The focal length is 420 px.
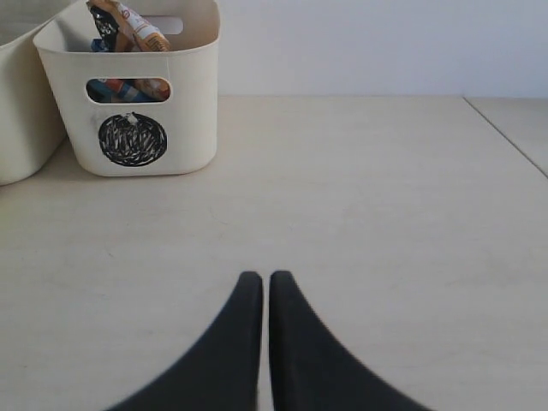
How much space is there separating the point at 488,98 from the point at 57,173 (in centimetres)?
64.2

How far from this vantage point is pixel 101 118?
1.373ft

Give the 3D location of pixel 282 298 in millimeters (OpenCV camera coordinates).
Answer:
(2, 26, 99)

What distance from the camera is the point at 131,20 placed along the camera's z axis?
46.0 cm

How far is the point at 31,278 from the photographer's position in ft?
1.147

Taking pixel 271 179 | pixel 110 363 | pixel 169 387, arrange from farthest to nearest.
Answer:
1. pixel 271 179
2. pixel 110 363
3. pixel 169 387

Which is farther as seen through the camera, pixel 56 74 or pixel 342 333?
pixel 56 74

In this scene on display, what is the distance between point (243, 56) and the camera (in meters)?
0.635

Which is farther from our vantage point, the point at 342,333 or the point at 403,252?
the point at 403,252

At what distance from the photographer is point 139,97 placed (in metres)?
0.483

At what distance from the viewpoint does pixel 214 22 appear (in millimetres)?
533

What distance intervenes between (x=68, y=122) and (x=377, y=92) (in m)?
0.458

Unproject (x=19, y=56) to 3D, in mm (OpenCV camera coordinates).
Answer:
(-243, -126, 408)

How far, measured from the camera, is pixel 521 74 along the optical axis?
672mm

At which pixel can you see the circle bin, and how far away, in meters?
[193, 103], 0.427 meters

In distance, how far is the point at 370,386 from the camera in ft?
0.217

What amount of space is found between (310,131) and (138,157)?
0.238 meters

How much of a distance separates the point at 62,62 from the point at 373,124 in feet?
1.312
